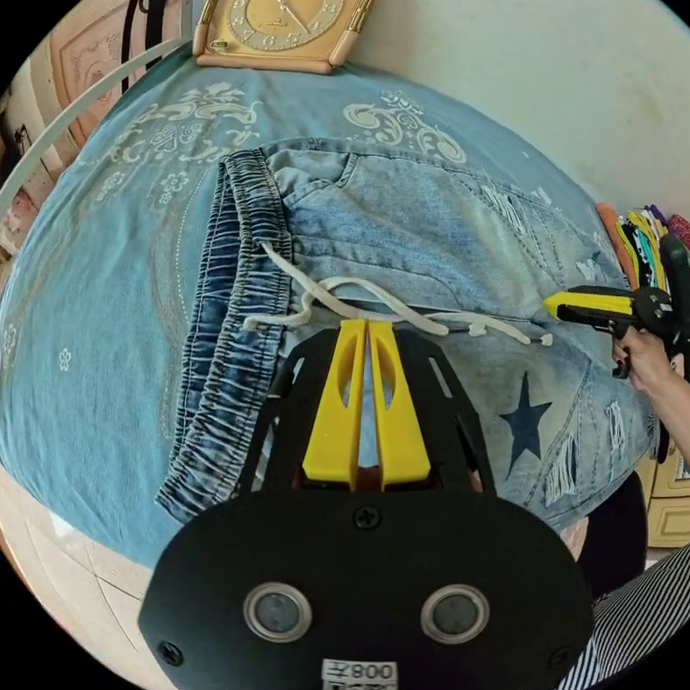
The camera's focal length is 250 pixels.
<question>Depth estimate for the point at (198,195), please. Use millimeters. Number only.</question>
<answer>226</answer>
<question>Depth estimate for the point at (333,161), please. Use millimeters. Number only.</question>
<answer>268</answer>
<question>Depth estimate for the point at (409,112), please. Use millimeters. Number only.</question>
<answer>355</answer>
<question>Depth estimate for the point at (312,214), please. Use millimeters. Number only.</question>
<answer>229</answer>
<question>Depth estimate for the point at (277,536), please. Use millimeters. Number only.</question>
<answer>46</answer>
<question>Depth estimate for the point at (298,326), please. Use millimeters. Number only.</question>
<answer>195</answer>
